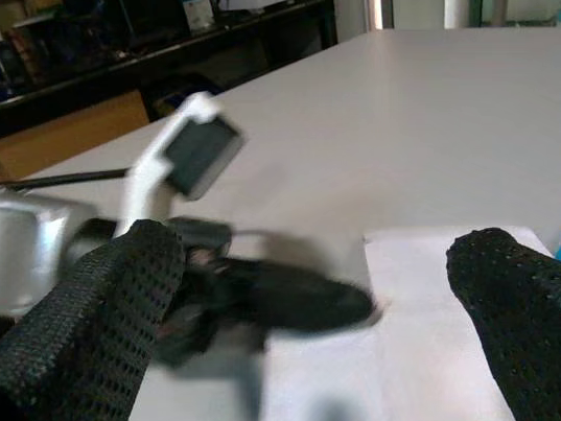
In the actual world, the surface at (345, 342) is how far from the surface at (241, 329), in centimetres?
5.7 centimetres.
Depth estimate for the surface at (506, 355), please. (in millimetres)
80 millimetres.
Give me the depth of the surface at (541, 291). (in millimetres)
68 millimetres.
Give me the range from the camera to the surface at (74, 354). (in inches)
2.5 inches.
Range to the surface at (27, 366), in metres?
0.058 metres.
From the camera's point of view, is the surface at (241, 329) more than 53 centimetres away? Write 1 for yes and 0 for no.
0
